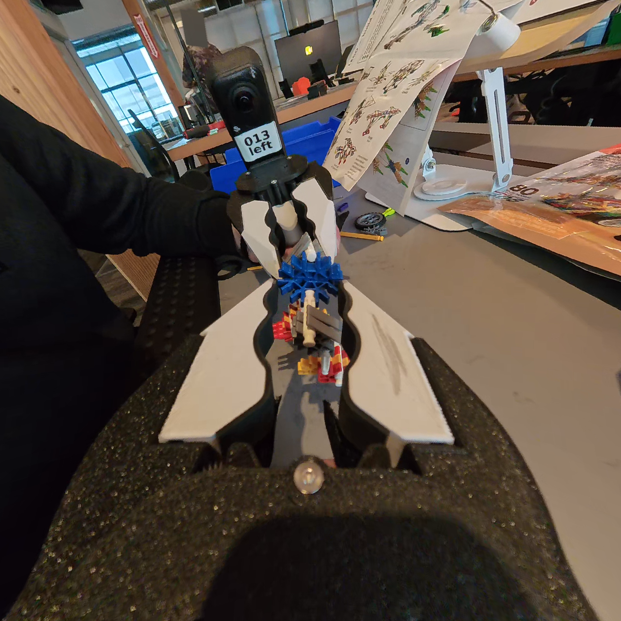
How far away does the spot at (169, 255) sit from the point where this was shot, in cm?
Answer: 43.5 centimetres
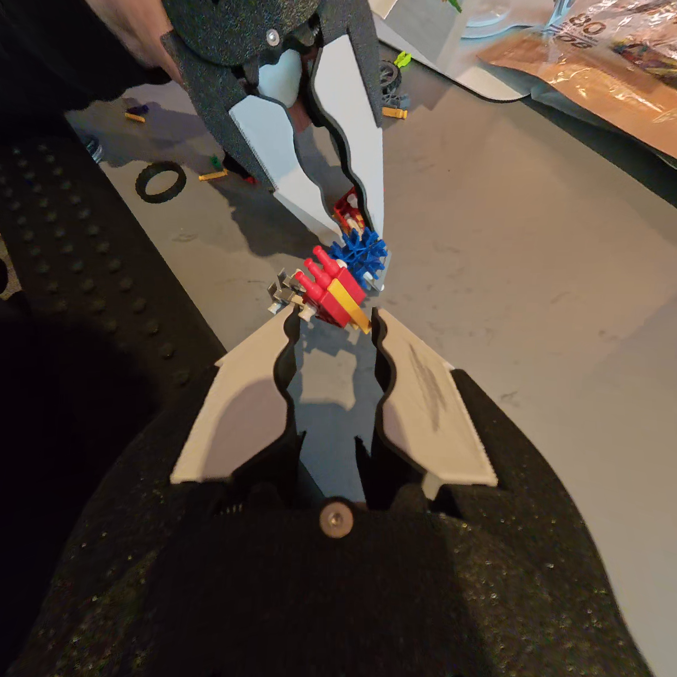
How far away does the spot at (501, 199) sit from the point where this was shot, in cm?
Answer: 21.7 centimetres
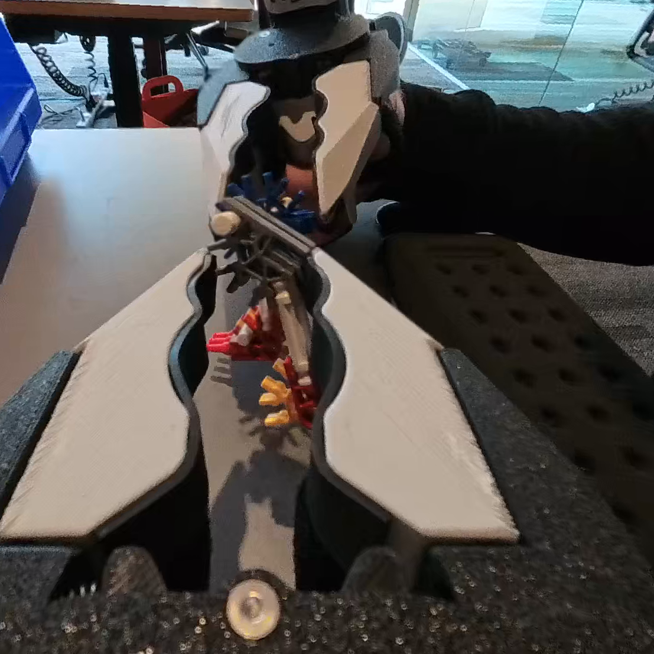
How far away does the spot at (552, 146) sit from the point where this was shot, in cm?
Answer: 34.2 centimetres
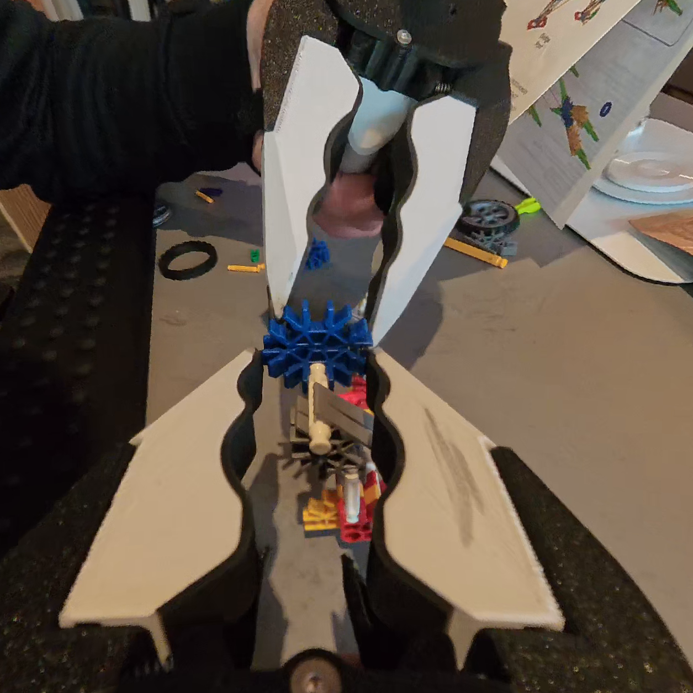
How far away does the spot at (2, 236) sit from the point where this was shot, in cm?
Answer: 211.4 centimetres
